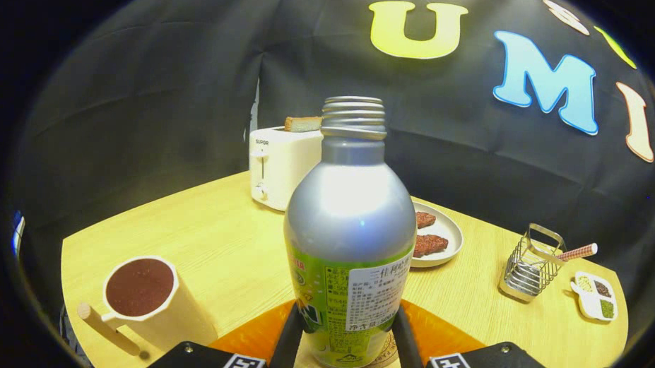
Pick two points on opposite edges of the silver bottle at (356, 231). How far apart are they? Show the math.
True span ≈ 5.3 cm
Opposite edges: (287, 240), (416, 224)
Apparent span = √((416 − 287)² + (240 − 224)²) = 130 px
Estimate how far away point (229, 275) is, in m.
0.285
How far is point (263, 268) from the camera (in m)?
0.300
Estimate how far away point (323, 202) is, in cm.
8.4
